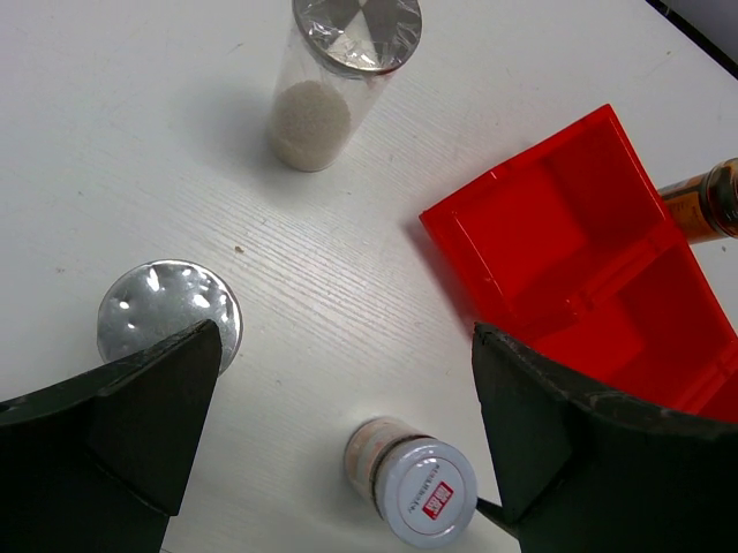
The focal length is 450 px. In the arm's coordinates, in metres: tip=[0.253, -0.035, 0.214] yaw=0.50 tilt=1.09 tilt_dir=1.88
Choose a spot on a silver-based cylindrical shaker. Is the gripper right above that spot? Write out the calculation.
Silver-based cylindrical shaker: pixel (347, 46)
Where the gripper would land: (261, 347)
Gap right in the image ≈ 0.015 m
Gap up in the image ≈ 0.144 m
Image right, in the arm's axes = (cos(yaw), sin(yaw)) = (cos(0.50), sin(0.50)) = (0.878, 0.479)
Image up, in the arm's axes = (-sin(yaw), cos(yaw)) = (-0.479, 0.878)
Move = gap right · image right + gap up · image up = 0.015 · (0.878, 0.479) + 0.144 · (-0.479, 0.878) = (-0.056, 0.134) m
New position = tip + move = (0.253, -0.035) + (-0.056, 0.134) = (0.197, 0.099) m
Distance to move = √((-0.056)² + 0.134²) = 0.145 m
Lined up (within 0.02 m)? 0.145 ≥ 0.02, so no
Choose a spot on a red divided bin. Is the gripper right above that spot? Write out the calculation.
Red divided bin: pixel (570, 254)
Where the gripper would land: (261, 347)
Gap right in the image ≈ 0.287 m
Gap up in the image ≈ 0.093 m
Image right, in the arm's axes = (cos(yaw), sin(yaw)) = (cos(0.50), sin(0.50)) = (0.878, 0.479)
Image up, in the arm's axes = (-sin(yaw), cos(yaw)) = (-0.479, 0.878)
Move = gap right · image right + gap up · image up = 0.287 · (0.878, 0.479) + 0.093 · (-0.479, 0.878) = (0.207, 0.219) m
New position = tip + move = (0.253, -0.035) + (0.207, 0.219) = (0.460, 0.184) m
Distance to move = √(0.207² + 0.219²) = 0.301 m
Lined up (within 0.02 m)? 0.301 ≥ 0.02, so no
